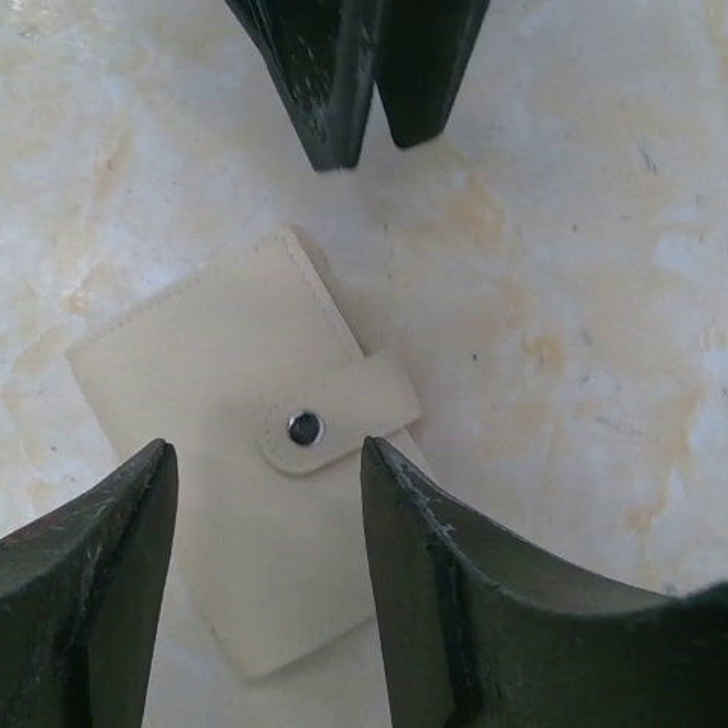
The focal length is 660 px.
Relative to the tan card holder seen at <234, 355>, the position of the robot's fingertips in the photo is lower.
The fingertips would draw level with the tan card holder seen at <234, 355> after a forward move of 1.5 in.
